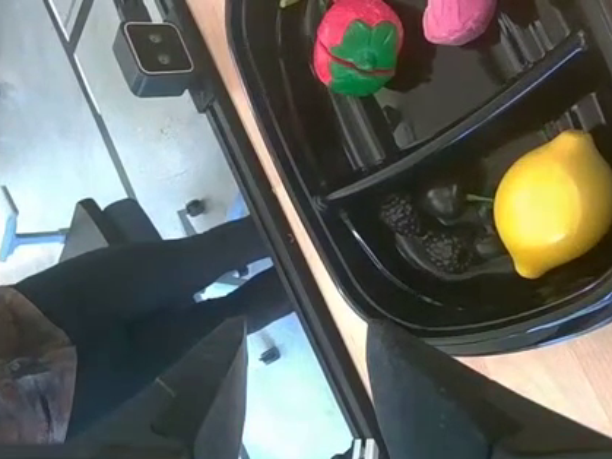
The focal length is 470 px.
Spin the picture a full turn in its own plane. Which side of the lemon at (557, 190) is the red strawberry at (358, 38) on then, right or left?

Left

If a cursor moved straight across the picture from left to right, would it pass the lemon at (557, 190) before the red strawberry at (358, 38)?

No

